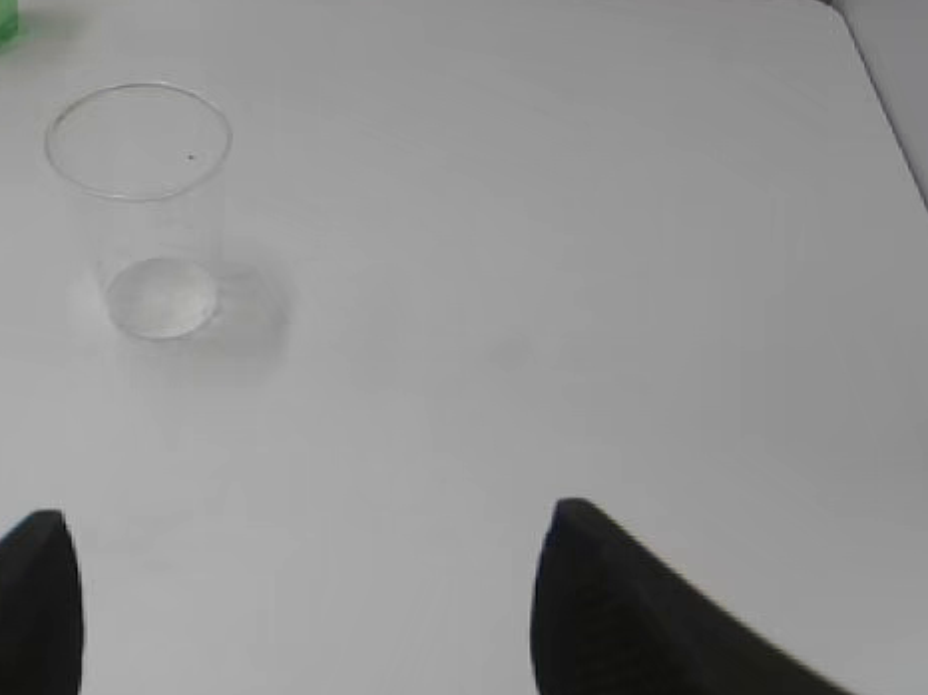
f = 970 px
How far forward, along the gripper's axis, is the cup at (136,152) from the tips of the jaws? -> 13.5 inches
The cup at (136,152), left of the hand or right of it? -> Left
